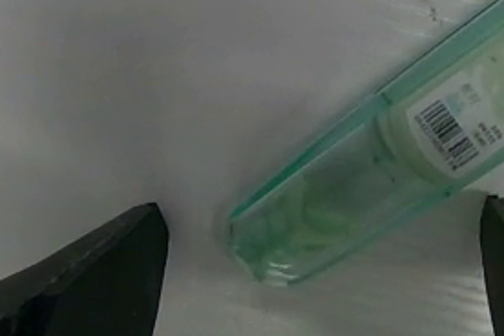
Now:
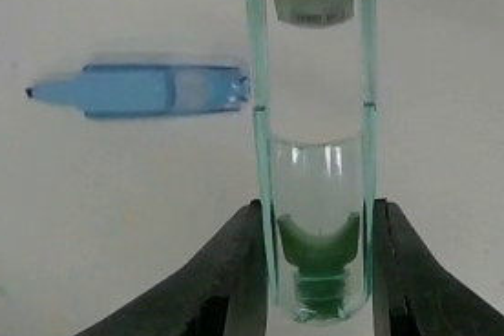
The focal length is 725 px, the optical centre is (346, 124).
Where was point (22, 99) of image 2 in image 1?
out of view
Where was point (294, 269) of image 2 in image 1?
moved
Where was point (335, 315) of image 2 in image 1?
moved
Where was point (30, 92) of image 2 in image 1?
out of view
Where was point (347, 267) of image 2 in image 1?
moved
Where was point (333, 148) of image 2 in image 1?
moved
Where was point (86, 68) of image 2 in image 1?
out of view
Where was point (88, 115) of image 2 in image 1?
out of view
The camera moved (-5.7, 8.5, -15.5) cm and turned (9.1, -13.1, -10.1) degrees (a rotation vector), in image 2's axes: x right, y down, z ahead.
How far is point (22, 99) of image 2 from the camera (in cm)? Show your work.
Match in image 1: out of view, so can't triangulate
Depth by eye ≈ 36.3 cm
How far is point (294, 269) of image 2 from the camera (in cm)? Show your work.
Match in image 1: it moved, so can't triangulate
Depth by eye ≈ 14.5 cm
